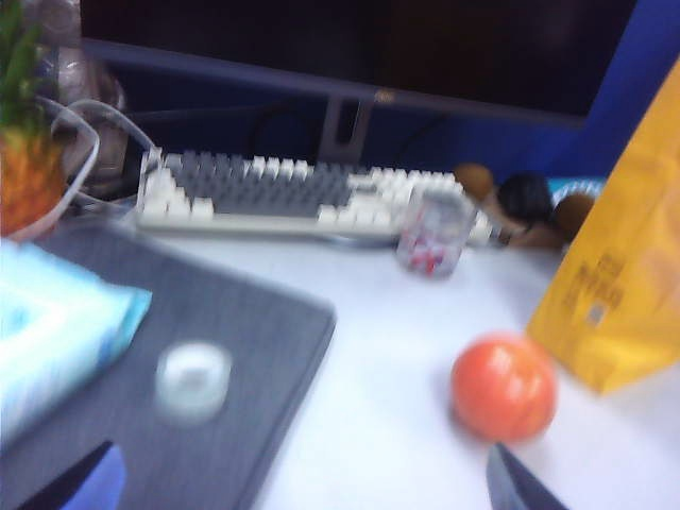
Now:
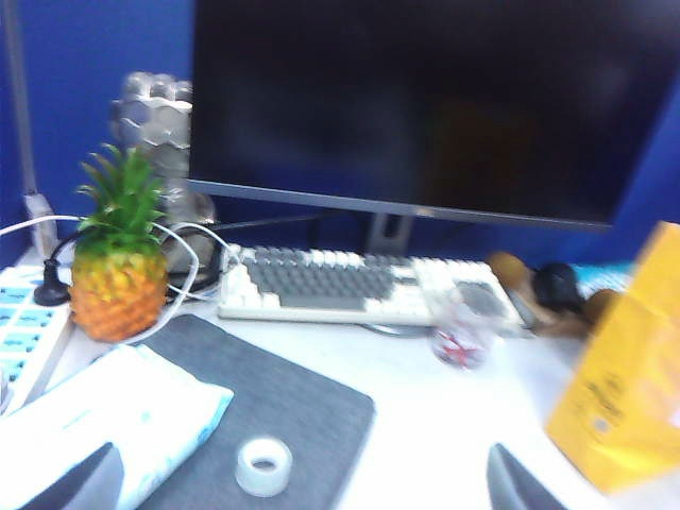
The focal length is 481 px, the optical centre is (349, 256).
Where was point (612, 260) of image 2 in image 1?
[580, 175]
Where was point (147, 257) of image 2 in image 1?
[29, 134]
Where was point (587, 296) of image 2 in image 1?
[557, 203]
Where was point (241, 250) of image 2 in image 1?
[164, 152]
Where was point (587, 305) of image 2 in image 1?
[558, 212]
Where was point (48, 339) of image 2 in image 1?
out of view
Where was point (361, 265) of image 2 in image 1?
[311, 171]
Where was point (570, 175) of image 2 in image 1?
[544, 56]
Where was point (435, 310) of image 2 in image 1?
[397, 217]
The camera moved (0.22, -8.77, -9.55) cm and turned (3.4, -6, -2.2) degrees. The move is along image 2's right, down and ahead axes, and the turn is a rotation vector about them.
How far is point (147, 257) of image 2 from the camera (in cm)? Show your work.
Match in image 1: (29, 134)
Lens distortion: small
With the camera's turn undone = (29, 134) rotated by (-3.4, 6, 2.2) degrees = (105, 160)
Parallax in y = 160 - 257 = -97 px
Pixels from centre = 160 - 256 = -96 px
Depth = (focal length · move down - pixels from centre · move ahead) / parallax = (481 · (-8.77) - (-96) · (-9.55)) / (-97) = (-4218.37 - 916.8) / (-97) = -5135.17 / (-97) = 52.9 cm
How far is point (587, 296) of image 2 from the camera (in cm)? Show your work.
Match in image 1: (557, 203)
Lens distortion: small
With the camera's turn undone = (557, 203) rotated by (-3.4, 6, 2.2) degrees = (620, 239)
Parallax in y = 239 - 296 = -57 px
Pixels from centre = 239 - 256 = -17 px
Depth = (focal length · move down - pixels from centre · move ahead) / parallax = (481 · (-8.77) - (-17) · (-9.55)) / (-57) = (-4218.37 - 162.35) / (-57) = -4380.72 / (-57) = 76.9 cm
